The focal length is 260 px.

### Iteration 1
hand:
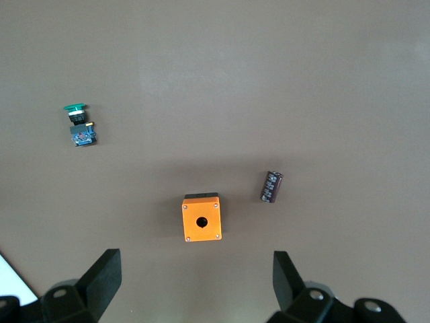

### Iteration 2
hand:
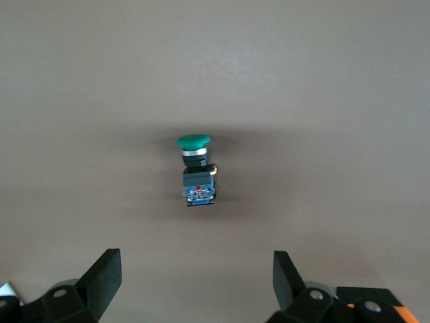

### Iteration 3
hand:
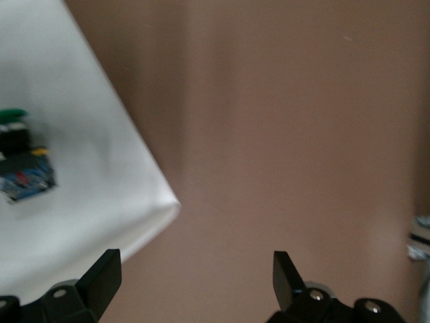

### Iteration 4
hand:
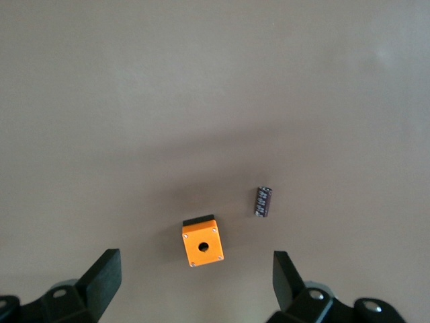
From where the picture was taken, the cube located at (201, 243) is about 55.1 centimetres away.
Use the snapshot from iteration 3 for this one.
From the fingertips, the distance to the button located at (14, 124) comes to 22.3 centimetres.
